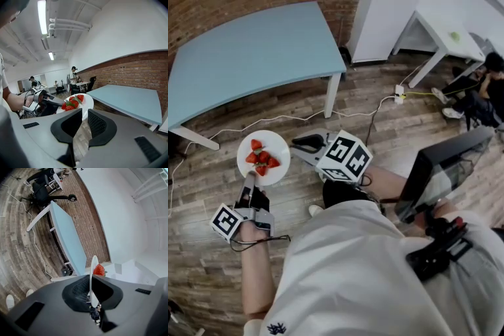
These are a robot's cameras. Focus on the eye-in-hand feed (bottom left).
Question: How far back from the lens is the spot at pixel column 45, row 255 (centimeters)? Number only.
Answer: 101.7

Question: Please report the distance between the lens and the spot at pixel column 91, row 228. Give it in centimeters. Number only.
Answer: 119.9

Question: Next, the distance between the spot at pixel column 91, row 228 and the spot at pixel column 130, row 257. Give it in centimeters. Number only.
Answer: 149.2

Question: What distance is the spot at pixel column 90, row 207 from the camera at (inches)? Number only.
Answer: 40.3

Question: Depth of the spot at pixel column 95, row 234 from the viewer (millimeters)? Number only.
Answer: 1242

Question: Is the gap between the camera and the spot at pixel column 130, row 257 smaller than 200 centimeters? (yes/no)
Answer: Yes

